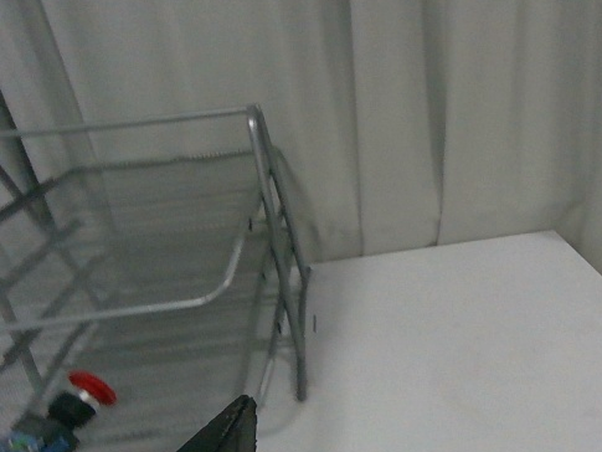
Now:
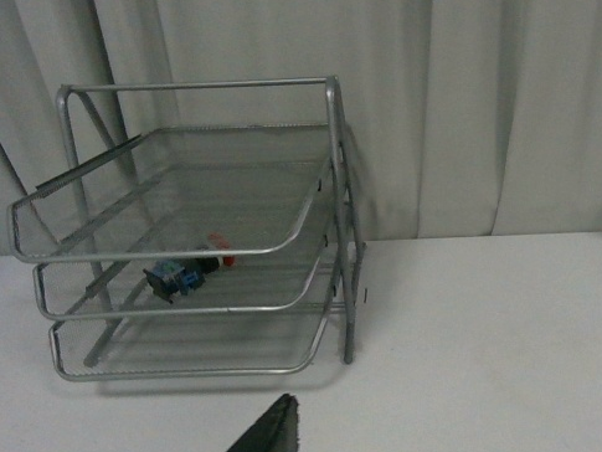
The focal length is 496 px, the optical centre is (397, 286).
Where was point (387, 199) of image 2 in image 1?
[328, 220]
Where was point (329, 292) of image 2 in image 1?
[274, 328]
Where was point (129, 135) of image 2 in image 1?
[40, 179]
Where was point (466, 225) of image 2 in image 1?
[410, 238]
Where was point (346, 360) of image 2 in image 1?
[300, 398]
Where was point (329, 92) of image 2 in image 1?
[251, 122]
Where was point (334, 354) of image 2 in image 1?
[287, 393]
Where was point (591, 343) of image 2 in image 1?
[545, 349]
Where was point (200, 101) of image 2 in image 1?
[116, 136]
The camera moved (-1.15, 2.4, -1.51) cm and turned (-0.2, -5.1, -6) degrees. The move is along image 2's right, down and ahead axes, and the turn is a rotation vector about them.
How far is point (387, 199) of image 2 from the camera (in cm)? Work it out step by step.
Same point in image 1: (328, 220)
Lens distortion: small
Corrected for the turn = (328, 220) rotated by (0.2, 5.1, 6) degrees = (380, 214)
Shift in y = 214 - 199 = 15 px
Pixels from centre = 214 - 286 = -72 px
Depth = (focal length * move down - pixels from centre * move ahead) / shift = (496 * 2.4 - (-72) * (-1.51)) / 15 = (1190.4 - 108.72) / 15 = 1081.68 / 15 = 72.1 cm
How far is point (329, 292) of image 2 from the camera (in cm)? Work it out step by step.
Same point in image 1: (274, 328)
Lens distortion: small
Corrected for the turn = (274, 328) rotated by (0.2, 5.1, 6) degrees = (316, 315)
Shift in y = 315 - 292 = 23 px
Pixels from centre = 315 - 286 = 29 px
Depth = (focal length * move down - pixels from centre * move ahead) / shift = (496 * 2.4 - 29 * (-1.51)) / 23 = (1190.4 - (-43.79)) / 23 = 1234.19 / 23 = 53.7 cm
